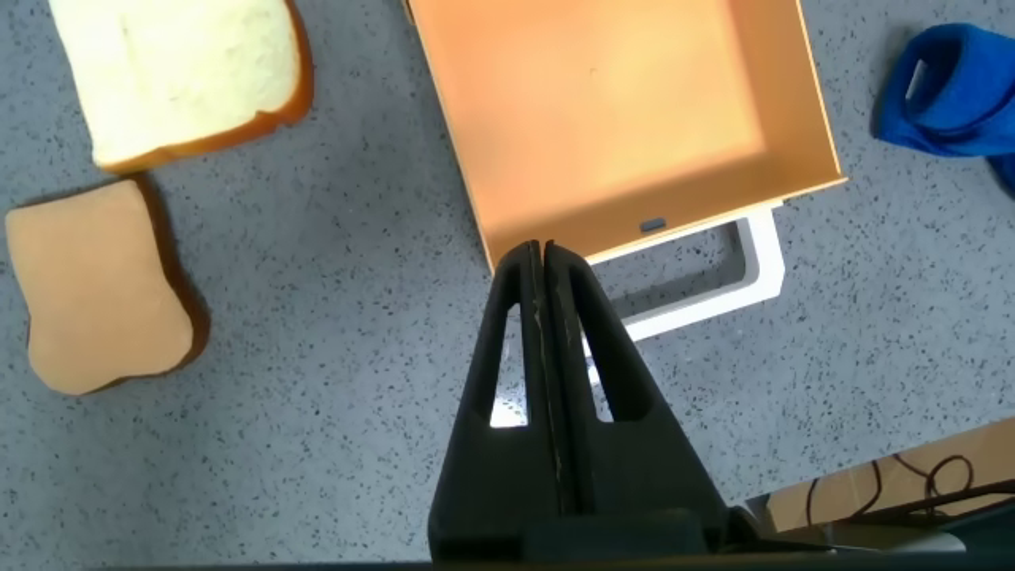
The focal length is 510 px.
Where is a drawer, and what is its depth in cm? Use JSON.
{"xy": [617, 110], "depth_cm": 31.8}
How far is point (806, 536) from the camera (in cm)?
41.9
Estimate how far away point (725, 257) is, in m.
0.331
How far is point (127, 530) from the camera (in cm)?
32.6
